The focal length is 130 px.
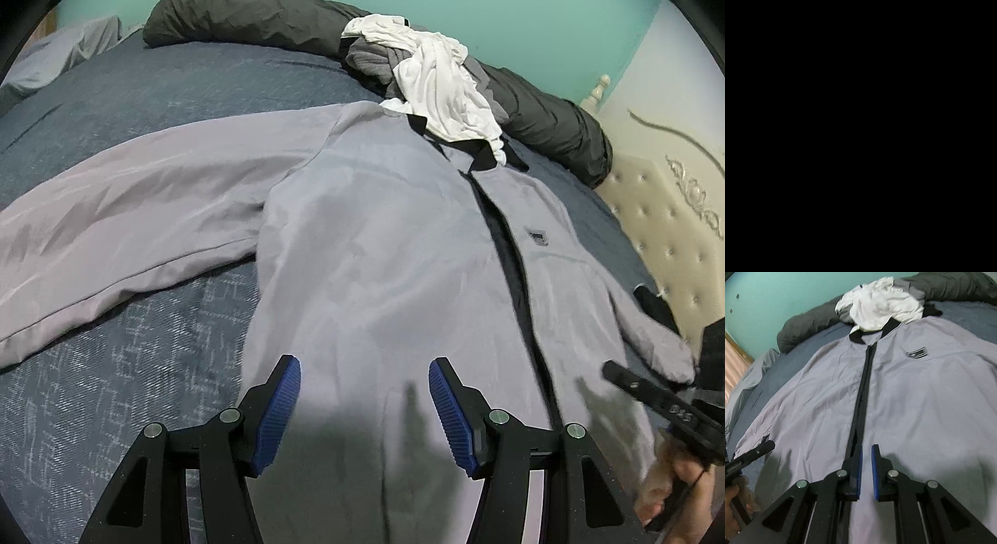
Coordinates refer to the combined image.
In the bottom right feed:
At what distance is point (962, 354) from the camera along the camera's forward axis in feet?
0.554

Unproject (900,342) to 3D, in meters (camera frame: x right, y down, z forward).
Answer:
(0.099, -0.173, 0.292)

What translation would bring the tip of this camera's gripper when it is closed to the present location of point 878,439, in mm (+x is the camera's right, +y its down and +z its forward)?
(17, -3, 42)

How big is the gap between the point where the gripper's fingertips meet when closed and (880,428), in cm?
5.8

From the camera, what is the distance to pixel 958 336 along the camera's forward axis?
19.5 cm

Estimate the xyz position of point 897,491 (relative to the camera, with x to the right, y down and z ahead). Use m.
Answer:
(0.021, 0.048, 0.061)

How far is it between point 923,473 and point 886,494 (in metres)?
0.078

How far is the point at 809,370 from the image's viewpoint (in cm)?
37.8

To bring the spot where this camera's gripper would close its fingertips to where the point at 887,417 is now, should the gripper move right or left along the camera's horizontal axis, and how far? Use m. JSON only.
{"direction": "right", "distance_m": 0.032}

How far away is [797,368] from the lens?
0.524 metres

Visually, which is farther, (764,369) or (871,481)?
(764,369)

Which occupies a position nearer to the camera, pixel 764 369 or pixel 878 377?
pixel 878 377

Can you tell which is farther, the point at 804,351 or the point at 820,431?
the point at 804,351

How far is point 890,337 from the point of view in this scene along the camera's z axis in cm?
32.1

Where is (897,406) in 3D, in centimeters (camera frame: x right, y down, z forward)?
(5.4, -0.3, 18.7)

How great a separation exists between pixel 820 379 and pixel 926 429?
271 mm

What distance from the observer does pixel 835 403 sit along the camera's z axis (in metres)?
0.249

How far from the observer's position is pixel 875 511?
0.110m

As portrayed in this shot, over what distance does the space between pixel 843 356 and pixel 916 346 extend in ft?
0.653

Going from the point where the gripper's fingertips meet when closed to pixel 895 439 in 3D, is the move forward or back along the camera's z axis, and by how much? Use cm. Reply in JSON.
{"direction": "forward", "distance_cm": 3.2}

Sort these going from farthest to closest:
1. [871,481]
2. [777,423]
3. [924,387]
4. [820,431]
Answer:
[777,423] > [820,431] > [924,387] > [871,481]

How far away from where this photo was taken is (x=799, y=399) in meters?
0.303

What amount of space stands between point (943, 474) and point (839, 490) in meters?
0.111

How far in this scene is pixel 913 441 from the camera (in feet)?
0.477

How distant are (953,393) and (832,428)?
0.664 ft

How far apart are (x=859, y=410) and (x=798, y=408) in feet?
0.534

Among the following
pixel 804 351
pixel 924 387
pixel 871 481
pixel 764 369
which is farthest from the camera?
pixel 764 369
